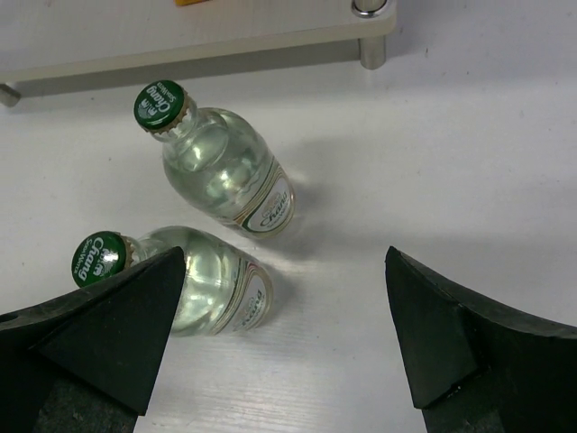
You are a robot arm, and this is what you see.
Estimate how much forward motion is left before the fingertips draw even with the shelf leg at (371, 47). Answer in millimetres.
235

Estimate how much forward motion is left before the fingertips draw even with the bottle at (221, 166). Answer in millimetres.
66

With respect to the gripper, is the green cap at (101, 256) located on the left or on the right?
left

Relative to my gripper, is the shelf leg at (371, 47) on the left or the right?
right

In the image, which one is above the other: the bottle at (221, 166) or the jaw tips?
The bottle at (221, 166).

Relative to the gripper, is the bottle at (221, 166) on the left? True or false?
True.

